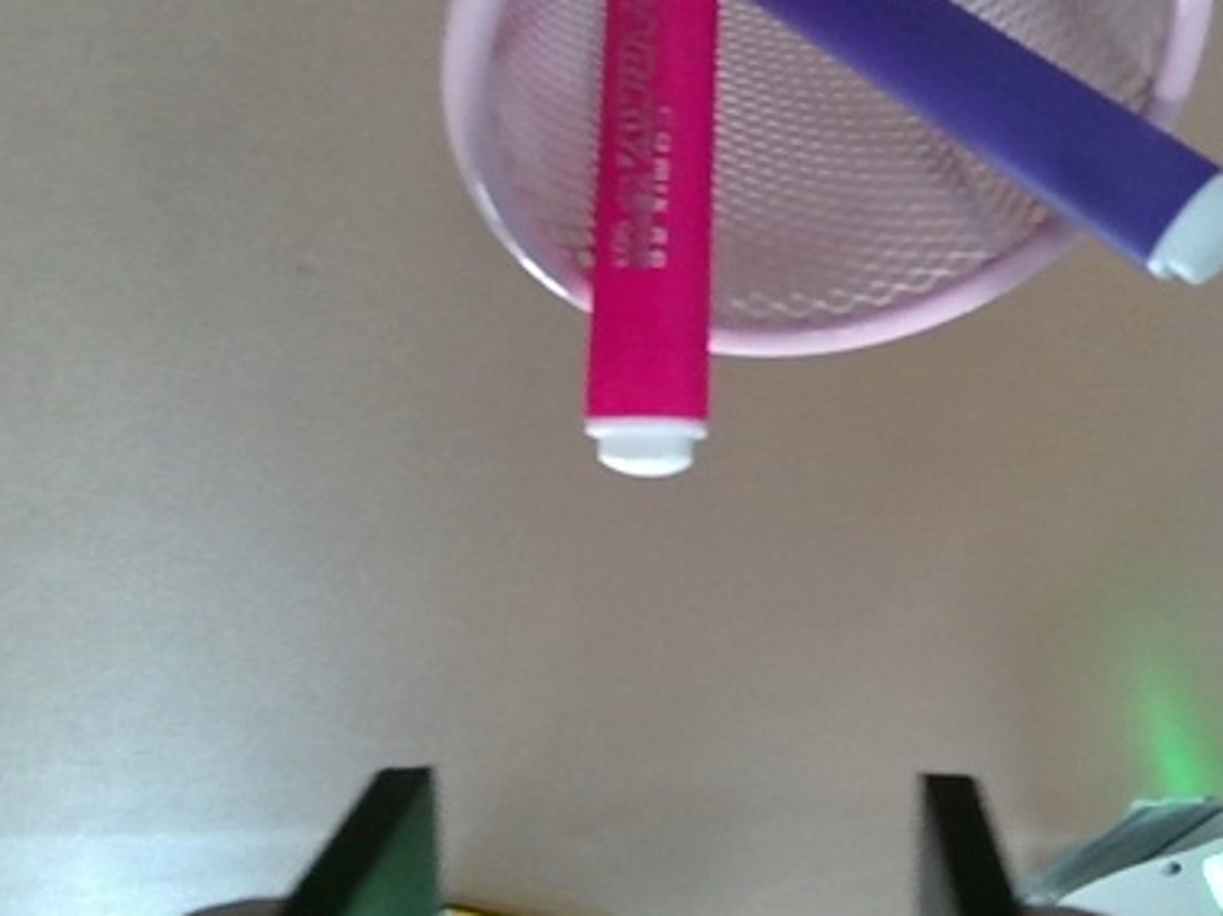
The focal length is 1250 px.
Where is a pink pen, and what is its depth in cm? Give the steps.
Pixel: (650, 278)
Edges: (600, 133), (710, 136)
Apparent size = √((710 − 600)² + (136 − 133)²) = 110 px
Actual size ≈ 1.1 cm
Depth = focal length × actual size / apparent size = 1250 × 1.1 / 110 = 12.5 cm
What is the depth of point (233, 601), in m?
0.367
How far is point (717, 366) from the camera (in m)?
0.326
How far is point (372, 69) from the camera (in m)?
0.241
